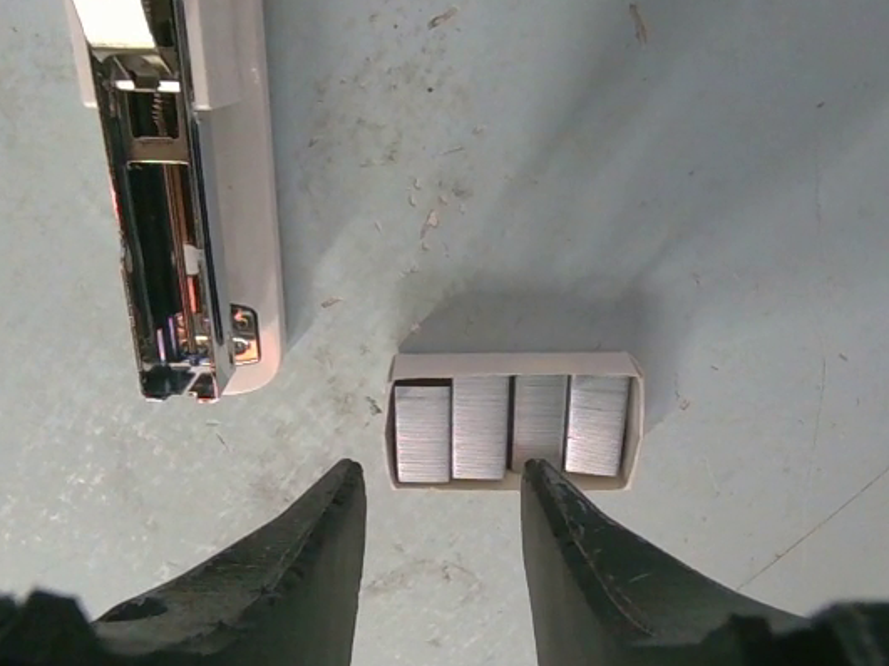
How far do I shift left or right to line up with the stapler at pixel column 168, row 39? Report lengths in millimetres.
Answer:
Close to 42 mm left.
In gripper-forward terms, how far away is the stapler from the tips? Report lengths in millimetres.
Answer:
32 mm in the pointing direction.
